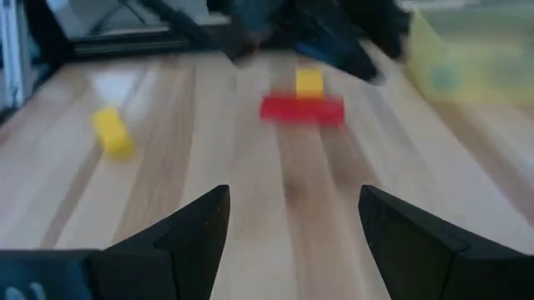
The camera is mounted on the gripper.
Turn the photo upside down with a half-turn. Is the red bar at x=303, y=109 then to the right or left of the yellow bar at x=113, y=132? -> left
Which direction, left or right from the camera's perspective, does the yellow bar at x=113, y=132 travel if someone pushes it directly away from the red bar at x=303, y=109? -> left
